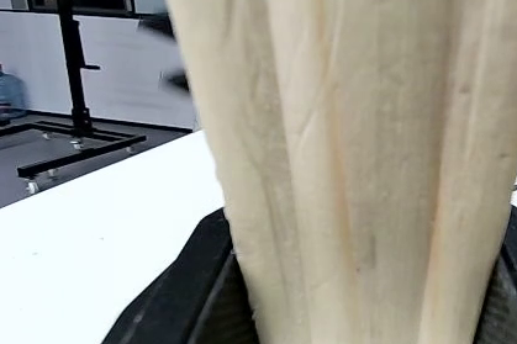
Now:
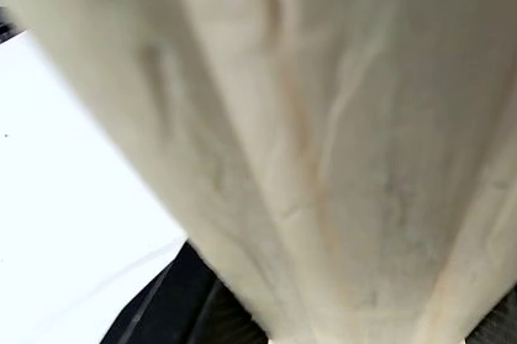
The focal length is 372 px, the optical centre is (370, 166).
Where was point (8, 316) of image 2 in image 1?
out of view
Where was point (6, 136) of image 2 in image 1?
[117, 255]
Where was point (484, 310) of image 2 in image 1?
on the gripper
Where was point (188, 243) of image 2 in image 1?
on the gripper
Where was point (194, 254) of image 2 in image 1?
on the gripper
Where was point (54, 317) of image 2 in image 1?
out of view
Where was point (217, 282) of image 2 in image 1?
on the gripper
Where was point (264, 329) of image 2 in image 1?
on the gripper
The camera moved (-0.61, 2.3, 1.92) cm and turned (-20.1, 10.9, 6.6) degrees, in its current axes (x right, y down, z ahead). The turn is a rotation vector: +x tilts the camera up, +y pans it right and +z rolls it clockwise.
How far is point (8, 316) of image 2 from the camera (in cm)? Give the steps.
Same point in image 1: out of view, so can't triangulate
Depth: about 20.8 cm
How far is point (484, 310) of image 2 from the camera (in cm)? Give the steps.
Same point in image 1: it moves with the camera, so can't triangulate
Depth: about 6.7 cm
